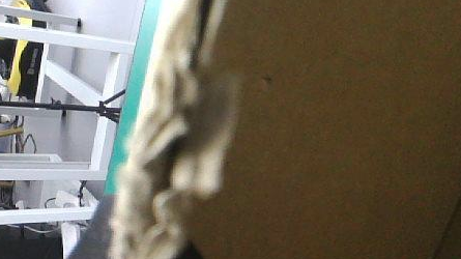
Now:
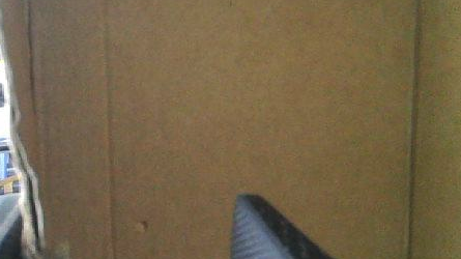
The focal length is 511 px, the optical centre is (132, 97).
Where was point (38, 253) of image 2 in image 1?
moved
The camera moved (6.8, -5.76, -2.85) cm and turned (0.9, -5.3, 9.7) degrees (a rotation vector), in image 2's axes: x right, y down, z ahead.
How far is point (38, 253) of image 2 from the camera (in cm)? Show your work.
Match in image 1: it moved, so can't triangulate
Depth ≈ 10.2 cm
